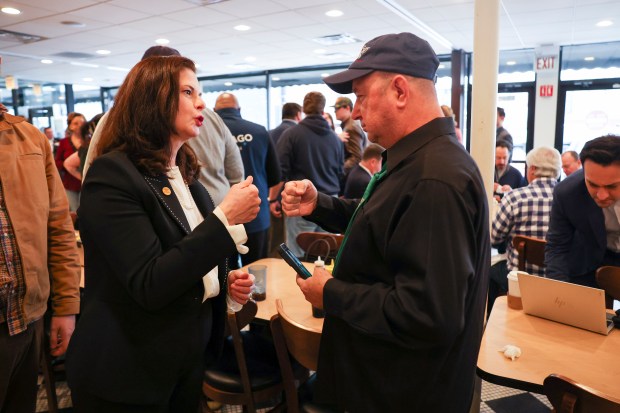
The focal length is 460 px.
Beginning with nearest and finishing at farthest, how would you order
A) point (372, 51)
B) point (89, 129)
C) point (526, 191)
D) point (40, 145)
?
point (372, 51), point (40, 145), point (526, 191), point (89, 129)

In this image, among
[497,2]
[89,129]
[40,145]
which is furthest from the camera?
[89,129]

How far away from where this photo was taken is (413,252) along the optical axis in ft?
3.36

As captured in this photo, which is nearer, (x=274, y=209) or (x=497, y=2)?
(x=497, y=2)

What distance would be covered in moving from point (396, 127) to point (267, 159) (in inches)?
102

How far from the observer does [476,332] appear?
1.20 m

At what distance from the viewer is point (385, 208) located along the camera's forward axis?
1.11 metres

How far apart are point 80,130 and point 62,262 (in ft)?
10.1

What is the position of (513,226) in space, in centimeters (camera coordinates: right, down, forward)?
(139, 14, 317)

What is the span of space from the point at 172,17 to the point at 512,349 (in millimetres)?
5693

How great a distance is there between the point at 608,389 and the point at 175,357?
4.25 ft

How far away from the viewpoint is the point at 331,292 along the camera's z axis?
1154 millimetres

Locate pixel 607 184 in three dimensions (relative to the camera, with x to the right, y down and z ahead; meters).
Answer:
(1.34, -0.10, 2.09)

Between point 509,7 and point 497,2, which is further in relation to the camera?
point 509,7

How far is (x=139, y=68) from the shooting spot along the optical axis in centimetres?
131

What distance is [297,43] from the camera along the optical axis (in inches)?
298

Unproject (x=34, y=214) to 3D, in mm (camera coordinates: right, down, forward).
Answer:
(-885, 26, 1489)

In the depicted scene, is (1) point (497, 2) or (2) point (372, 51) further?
(1) point (497, 2)

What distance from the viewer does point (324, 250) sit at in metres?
2.99

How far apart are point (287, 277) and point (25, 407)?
4.40 ft

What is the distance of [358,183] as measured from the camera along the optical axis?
4.01m

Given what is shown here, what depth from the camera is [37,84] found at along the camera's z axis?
37.8 ft

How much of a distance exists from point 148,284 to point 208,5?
499 centimetres
